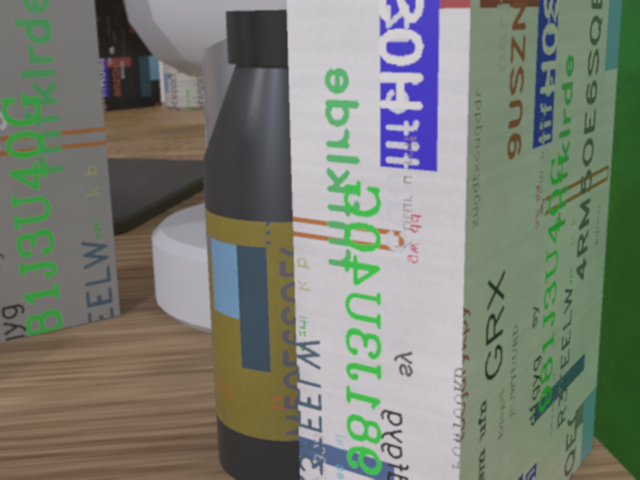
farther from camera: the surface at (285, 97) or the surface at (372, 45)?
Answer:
The surface at (285, 97).
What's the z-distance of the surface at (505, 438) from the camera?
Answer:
~186 mm.
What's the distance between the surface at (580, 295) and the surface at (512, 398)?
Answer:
~46 mm.
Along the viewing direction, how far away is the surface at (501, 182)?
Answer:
~166 mm.
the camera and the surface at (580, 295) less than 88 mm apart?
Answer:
No.
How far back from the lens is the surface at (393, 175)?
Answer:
~160 mm.
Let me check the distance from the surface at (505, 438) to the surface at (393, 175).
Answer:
~66 mm.
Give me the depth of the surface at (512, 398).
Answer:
~187 mm.
